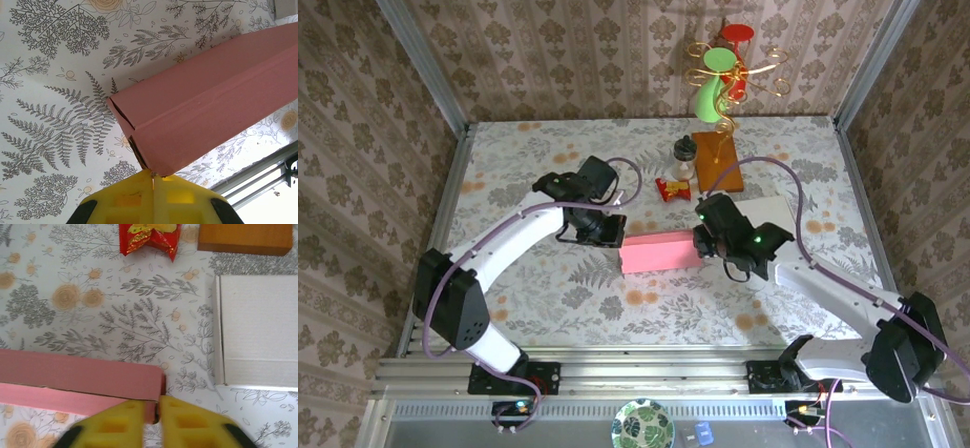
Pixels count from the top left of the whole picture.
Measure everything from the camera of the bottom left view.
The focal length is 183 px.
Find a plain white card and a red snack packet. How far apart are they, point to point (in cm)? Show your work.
Plain white card: pixel (258, 326), depth ≈ 20.2 cm
Red snack packet: pixel (149, 235), depth ≈ 23.1 cm
Offset across the image ≈ 16.9 cm
Depth offset = 23.1 − 20.2 = 2.9 cm
Distance = √(offset across the image² + depth offset²) = √(16.9² + 2.9²) = 17.1 cm
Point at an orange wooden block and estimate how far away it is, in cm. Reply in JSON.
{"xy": [245, 238], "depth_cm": 24.2}
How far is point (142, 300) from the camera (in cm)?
25.4
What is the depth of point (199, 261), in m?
0.26
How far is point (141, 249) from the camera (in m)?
0.27
